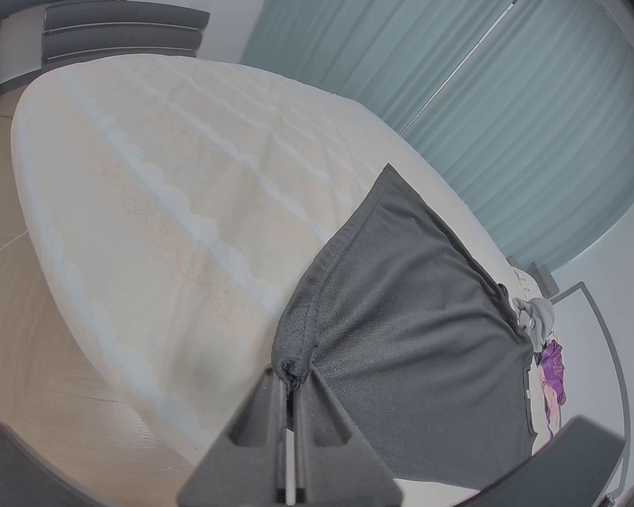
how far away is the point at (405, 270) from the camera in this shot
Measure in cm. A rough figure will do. Its depth is about 20 cm.
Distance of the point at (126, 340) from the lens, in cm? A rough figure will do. About 7 cm from the camera.
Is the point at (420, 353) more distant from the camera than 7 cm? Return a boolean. true
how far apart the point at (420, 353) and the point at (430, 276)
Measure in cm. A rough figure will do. Looks like 10 cm.
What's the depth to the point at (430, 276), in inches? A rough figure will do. Roughly 9 in from the viewpoint.
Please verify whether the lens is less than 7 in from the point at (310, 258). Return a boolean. true
